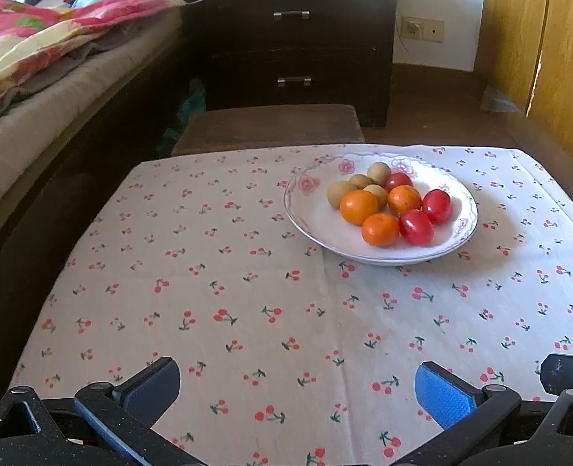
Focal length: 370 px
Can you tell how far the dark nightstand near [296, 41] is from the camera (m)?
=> 0.906 m
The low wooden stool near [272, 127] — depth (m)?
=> 0.544 m
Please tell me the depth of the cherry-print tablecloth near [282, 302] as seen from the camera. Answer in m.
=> 0.285 m
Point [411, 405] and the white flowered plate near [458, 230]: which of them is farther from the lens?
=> the white flowered plate near [458, 230]
